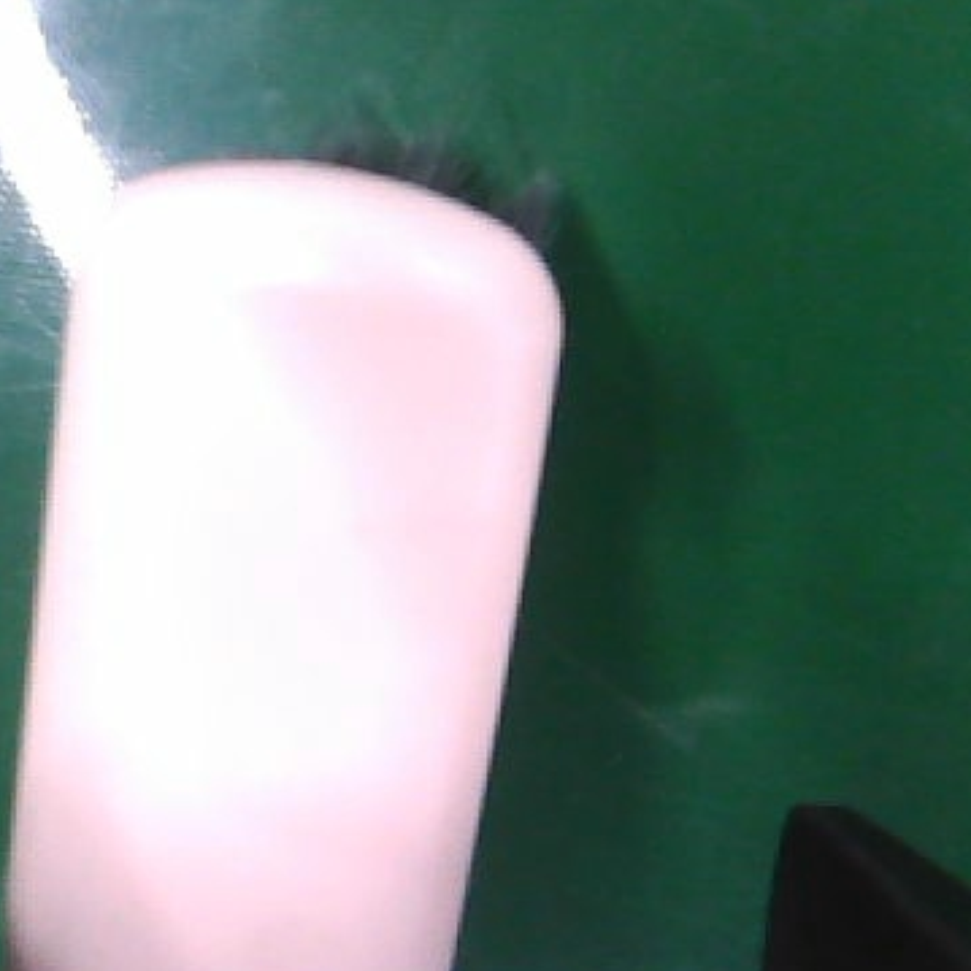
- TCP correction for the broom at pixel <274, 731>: 0.5cm left, then 2.2cm up
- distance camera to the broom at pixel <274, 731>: 10.5cm
